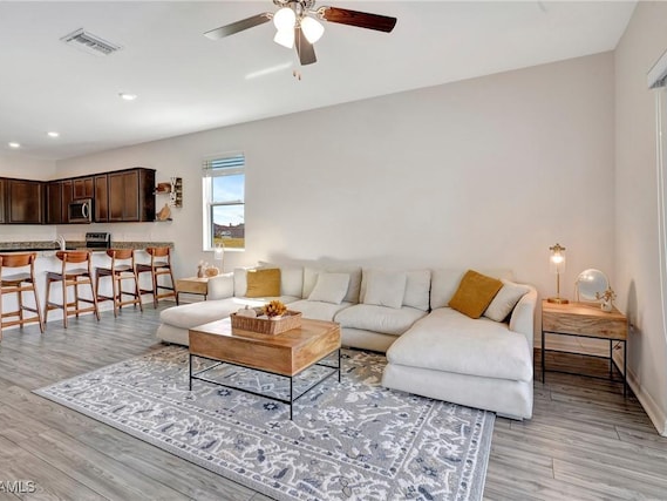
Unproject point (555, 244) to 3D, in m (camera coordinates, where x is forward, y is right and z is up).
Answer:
(3.48, 2.16, 0.06)

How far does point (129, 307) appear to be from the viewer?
561cm

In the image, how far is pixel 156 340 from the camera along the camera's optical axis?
3.93 m

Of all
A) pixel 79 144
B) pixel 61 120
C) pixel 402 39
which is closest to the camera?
pixel 402 39

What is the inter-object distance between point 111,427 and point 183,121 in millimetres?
4233

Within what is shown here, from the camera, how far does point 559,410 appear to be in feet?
7.95

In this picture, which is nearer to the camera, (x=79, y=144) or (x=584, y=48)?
(x=584, y=48)

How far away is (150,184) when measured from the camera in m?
6.22

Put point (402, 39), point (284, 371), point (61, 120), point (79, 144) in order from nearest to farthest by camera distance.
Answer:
point (284, 371) < point (402, 39) < point (61, 120) < point (79, 144)

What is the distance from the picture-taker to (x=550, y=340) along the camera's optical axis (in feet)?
11.7

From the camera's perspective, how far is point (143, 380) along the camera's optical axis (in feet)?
9.37

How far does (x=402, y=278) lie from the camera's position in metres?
3.82

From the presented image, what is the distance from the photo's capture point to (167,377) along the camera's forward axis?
9.59 feet

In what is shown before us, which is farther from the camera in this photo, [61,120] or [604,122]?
[61,120]

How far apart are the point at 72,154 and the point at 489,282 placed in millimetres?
8164

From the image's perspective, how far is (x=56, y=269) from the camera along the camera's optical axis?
4.83m

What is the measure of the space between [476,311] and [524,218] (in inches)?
45.9

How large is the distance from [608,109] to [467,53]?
1.39 meters

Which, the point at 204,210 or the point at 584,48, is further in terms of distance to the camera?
the point at 204,210

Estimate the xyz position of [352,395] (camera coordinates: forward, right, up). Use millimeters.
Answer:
(2599, 137, -1070)

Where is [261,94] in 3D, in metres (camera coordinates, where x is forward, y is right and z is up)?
(4.12, -0.84, 1.82)

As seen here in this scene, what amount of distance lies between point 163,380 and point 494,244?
11.1 feet

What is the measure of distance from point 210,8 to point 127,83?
6.04 feet
